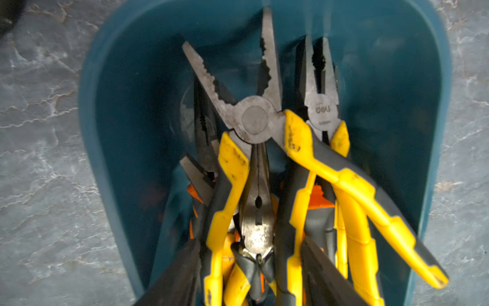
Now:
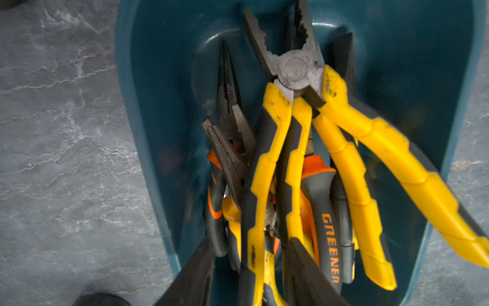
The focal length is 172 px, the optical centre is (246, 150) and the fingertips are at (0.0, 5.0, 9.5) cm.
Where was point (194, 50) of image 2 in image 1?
[176, 86]
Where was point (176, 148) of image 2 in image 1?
[154, 184]
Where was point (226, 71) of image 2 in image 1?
[203, 103]
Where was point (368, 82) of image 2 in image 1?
[349, 113]
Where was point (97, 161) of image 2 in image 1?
[71, 200]
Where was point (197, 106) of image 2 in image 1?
[178, 140]
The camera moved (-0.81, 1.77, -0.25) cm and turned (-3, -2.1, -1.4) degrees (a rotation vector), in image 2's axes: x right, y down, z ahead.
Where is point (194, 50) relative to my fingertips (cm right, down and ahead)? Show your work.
Same point in image 1: (176, 86)
Lens distortion: small, but non-square pixels can throw off triangulation
Estimated depth ≈ 11.7 cm
Right of the camera ≈ -3.5 cm
Down from the camera ≈ -6.4 cm
Offset = (right, down, depth) - fingertips = (-3.5, -6.4, 11.7) - (0.0, 5.0, 9.5) = (-3.5, -11.4, 2.2) cm
Between the fingers? no
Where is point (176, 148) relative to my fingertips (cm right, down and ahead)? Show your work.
Same point in image 1: (154, 184)
Lens distortion: small, but non-square pixels can throw off triangulation
Estimated depth ≈ 10.4 cm
Right of the camera = (x - centre x) * depth / focal length = (176 - 246) * 10.4 / 172 = -4.2 cm
Down from the camera = (y - centre y) * depth / focal length = (148 - 150) * 10.4 / 172 = -0.1 cm
Offset = (right, down, depth) - fingertips = (-4.2, -0.1, 10.4) - (0.0, 5.0, 9.5) = (-4.2, -5.1, 0.9) cm
Between the fingers? no
